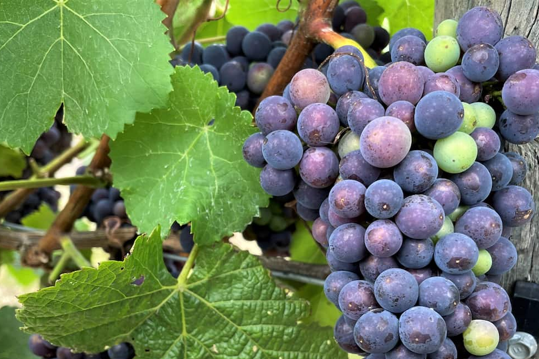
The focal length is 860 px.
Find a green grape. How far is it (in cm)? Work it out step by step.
Pixel: (455, 153)
Edge pixels: (436, 160), (476, 145)
Size in the image = sqrt((476 - 436)**2 + (160 - 145)**2) = 43 px
True size ~ 1.3 cm
Distance = focal length * true size / size in the image = 860 * 1.3 / 43 = 26.0 cm
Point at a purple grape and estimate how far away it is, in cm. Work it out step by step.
Pixel: (385, 141)
Edge pixels: (365, 159), (403, 123)
Size in the image = sqrt((403 - 365)**2 + (159 - 123)**2) = 52 px
True size ~ 1.6 cm
Distance = focal length * true size / size in the image = 860 * 1.6 / 52 = 26.5 cm
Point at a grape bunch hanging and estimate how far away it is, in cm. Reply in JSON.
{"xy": [420, 233], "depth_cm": 25.5}
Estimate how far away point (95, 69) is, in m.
0.324
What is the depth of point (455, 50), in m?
0.277
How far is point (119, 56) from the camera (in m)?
0.322
